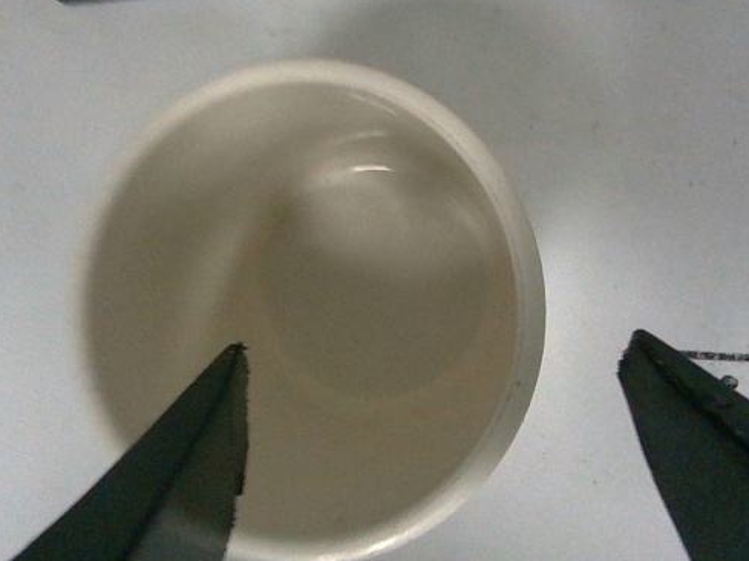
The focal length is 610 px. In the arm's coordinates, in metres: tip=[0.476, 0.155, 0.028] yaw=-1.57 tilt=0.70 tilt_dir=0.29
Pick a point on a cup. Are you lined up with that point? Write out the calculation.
Cup: at (327, 299)
Going straight down, the gripper lands at: (451, 328)
Error right in the image: about -0.041 m
Error up in the image: about 0.008 m
Image right, in the arm's axes = (cos(yaw), sin(yaw)) = (cos(-1.57), sin(-1.57)) = (0.001, -1.000)
Image up, in the arm's axes = (-sin(yaw), cos(yaw)) = (1.000, 0.001)
Move = error right * image right + error up * image up = -0.041 * (0.001, -1.000) + 0.008 * (1.000, 0.001) = (0.008, 0.041) m
New position = tip + move = (0.476, 0.155) + (0.008, 0.041) = (0.484, 0.196) m
Distance to move = sqrt(0.008^2 + 0.041^2) = 0.042 m
Lined up (within 0.02 m)? 0.042 >= 0.02, so no
